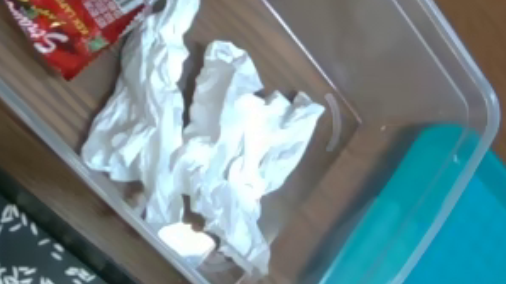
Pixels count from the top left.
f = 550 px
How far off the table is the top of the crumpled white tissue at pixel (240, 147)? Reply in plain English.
Its top is 2.8 centimeters up.
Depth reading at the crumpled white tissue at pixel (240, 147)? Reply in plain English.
That's 32.1 centimeters.
